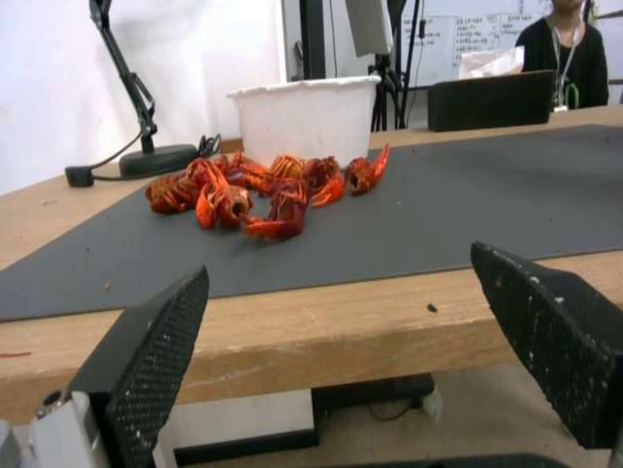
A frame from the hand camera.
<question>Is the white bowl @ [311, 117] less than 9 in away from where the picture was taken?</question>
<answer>No</answer>
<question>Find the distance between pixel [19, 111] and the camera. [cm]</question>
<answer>About 70.9 cm</answer>
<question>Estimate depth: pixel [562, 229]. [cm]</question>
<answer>About 21.7 cm</answer>
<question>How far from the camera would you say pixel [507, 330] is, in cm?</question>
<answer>About 9.9 cm</answer>
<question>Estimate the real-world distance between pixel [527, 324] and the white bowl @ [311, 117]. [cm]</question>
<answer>About 33.4 cm</answer>
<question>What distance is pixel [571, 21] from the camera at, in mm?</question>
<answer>About 1670 mm</answer>
